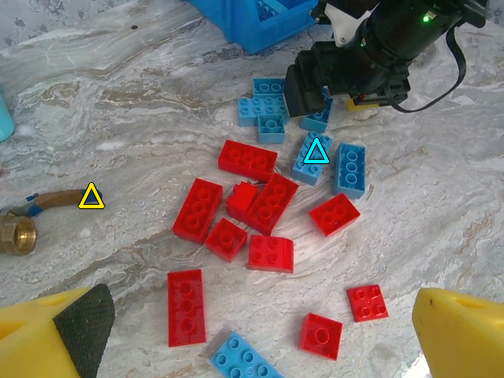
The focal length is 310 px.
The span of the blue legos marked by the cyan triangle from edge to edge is 0.033 m.
